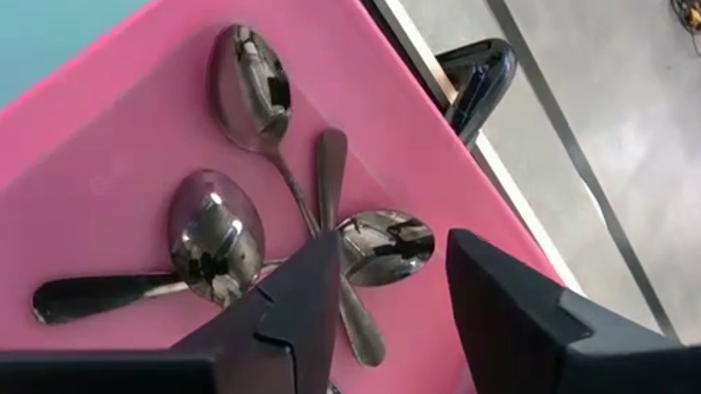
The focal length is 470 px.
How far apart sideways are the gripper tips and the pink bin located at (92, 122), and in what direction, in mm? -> left: 115
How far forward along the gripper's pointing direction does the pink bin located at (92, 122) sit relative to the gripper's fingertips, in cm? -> 8
